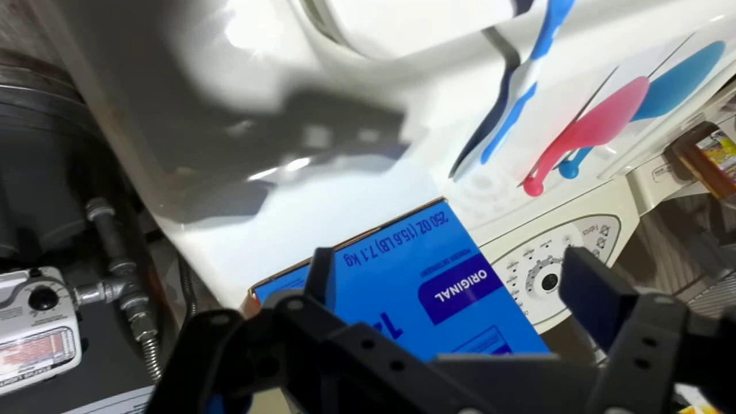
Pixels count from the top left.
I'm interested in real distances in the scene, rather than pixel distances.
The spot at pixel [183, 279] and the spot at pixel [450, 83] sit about 62 centimeters from each other.
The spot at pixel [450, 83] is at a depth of 19 centimeters.
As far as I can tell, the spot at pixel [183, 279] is 68 centimeters from the camera.
